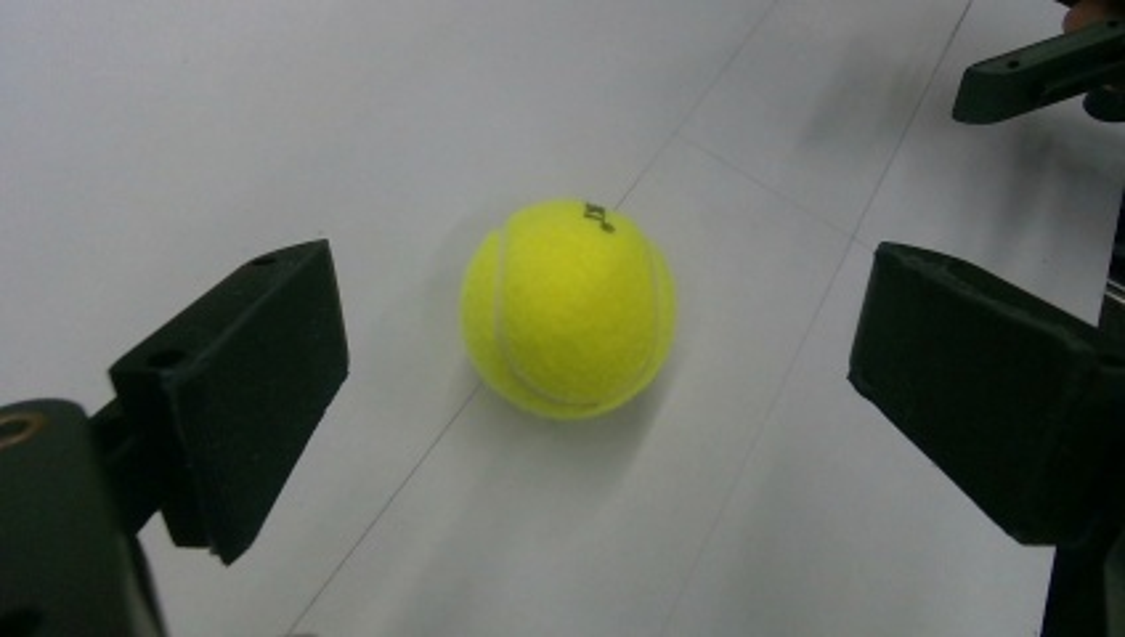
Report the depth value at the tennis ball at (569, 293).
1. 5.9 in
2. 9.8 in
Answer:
1.
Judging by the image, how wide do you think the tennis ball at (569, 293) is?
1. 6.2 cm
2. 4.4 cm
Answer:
1.
